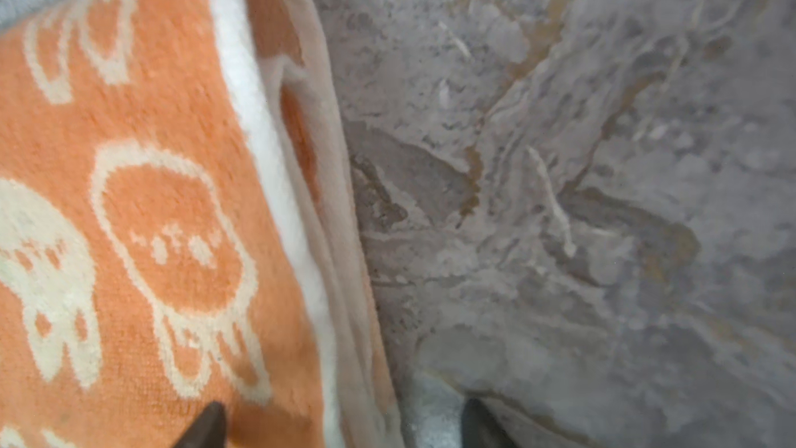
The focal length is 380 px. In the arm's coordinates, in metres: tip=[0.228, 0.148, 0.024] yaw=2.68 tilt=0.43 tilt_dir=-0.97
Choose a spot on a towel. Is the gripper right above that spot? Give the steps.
Towel: pixel (92, 258)
Spot straight below the gripper: (339, 422)
Gap right in the image: about -0.066 m
Gap up in the image: about 0.034 m
Image right, in the arm's axes = (cos(yaw), sin(yaw)) = (cos(2.68), sin(2.68)) = (-0.895, 0.445)
Image up, in the arm's axes = (-sin(yaw), cos(yaw)) = (-0.445, -0.895)
Move = gap right * image right + gap up * image up = -0.066 * (-0.895, 0.445) + 0.034 * (-0.445, -0.895) = (0.044, -0.060) m
New position = tip + move = (0.228, 0.148) + (0.044, -0.060) = (0.272, 0.088) m
Length of the move = sqrt(0.044^2 + (-0.060)^2) = 0.074 m
Lined up (within 0.02 m)? 0.074 >= 0.02, so no
